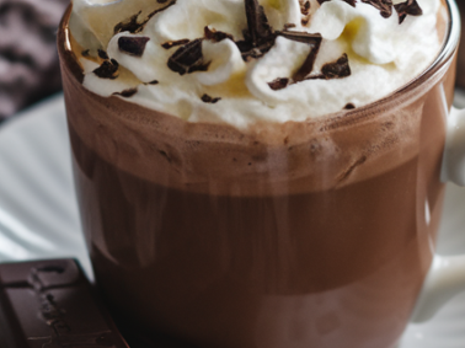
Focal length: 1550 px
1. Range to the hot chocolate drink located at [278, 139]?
Around 31.2 cm
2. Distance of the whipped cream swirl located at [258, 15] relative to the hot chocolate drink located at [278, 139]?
Around 2.8 cm
